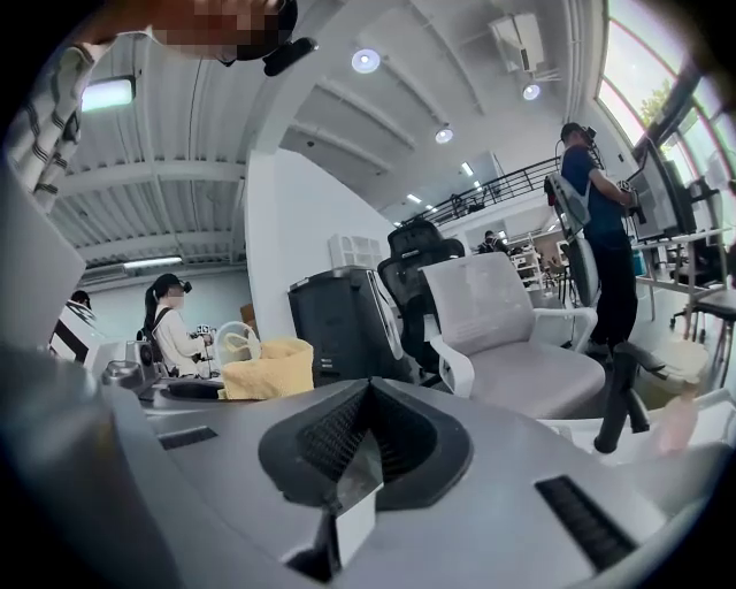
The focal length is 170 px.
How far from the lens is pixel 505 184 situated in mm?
4004

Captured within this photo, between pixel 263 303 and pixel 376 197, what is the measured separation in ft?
21.947

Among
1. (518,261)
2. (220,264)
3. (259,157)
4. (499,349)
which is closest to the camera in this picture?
(499,349)

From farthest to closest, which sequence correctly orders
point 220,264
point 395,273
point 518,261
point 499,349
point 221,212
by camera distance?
point 518,261 → point 220,264 → point 221,212 → point 395,273 → point 499,349

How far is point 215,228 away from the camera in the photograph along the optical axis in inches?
93.26

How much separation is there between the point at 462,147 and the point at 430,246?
6.409 metres

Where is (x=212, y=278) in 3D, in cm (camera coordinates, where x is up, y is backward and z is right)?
(32.0, -314.0, -352.9)

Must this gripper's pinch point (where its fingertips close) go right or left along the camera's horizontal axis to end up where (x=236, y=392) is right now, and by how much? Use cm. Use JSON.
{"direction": "left", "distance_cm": 9.3}

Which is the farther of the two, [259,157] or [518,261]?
[518,261]

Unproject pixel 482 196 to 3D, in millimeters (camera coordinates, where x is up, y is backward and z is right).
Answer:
(3160, -4655, 3692)

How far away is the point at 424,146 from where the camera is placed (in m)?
4.924

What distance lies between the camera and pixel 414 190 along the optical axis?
230.11 inches

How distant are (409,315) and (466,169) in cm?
705.0

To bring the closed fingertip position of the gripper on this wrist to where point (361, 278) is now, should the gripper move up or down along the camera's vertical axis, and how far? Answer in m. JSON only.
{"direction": "up", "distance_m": 0.151}

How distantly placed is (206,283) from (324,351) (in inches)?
152.20

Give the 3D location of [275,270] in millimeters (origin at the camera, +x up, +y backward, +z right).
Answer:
(168, -1221, -707)

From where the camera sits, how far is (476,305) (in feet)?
2.282

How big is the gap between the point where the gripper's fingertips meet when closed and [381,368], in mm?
1152

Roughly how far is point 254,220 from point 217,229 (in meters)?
2.293

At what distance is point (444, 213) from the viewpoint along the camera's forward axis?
5.424 m

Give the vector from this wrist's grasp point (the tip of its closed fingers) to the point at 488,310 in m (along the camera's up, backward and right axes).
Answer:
(-0.022, -0.577, 0.536)

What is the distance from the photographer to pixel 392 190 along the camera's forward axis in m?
6.123

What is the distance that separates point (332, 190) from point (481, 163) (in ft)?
18.077

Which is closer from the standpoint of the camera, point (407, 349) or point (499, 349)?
point (499, 349)

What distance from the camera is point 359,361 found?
105.0 cm

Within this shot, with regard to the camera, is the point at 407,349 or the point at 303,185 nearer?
the point at 407,349

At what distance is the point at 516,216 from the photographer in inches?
160.16
